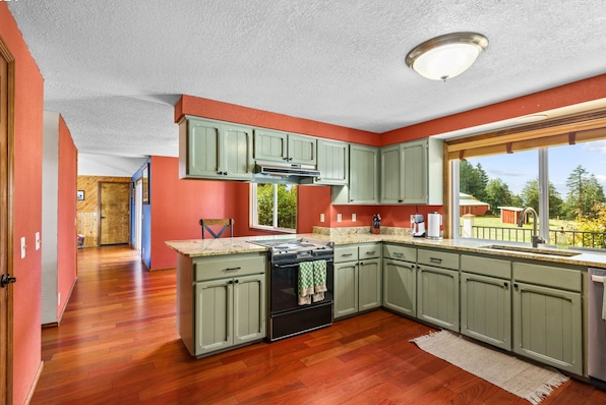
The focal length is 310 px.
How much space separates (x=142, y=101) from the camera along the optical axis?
315 cm

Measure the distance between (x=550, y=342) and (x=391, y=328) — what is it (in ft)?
4.34

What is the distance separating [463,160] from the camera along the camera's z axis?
3.83 metres

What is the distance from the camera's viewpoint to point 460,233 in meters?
3.87

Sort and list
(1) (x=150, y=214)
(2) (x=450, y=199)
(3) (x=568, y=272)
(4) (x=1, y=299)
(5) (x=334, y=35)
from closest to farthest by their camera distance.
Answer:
(4) (x=1, y=299), (5) (x=334, y=35), (3) (x=568, y=272), (2) (x=450, y=199), (1) (x=150, y=214)

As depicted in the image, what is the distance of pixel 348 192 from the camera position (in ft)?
13.3

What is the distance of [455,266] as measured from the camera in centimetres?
309

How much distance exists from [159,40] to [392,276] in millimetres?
3252

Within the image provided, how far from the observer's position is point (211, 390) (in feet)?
7.14

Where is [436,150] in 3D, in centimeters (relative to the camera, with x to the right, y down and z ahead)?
(165, -65, 388)

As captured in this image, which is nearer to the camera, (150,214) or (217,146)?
(217,146)

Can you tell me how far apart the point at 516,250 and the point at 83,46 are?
3.90 metres

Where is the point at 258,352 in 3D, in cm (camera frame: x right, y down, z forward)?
(-39, 133, 274)

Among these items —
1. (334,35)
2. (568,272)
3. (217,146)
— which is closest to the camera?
(334,35)

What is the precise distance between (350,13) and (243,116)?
5.89 feet

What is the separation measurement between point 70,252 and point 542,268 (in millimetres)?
5865

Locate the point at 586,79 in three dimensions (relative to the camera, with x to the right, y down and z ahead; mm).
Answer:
(2282, -988, 2555)

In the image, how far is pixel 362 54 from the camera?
7.22 ft

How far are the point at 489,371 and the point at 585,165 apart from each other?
2.09 meters

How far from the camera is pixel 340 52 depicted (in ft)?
7.12

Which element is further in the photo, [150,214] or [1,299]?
[150,214]

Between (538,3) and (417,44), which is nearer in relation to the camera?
(538,3)

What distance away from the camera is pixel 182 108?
9.67ft
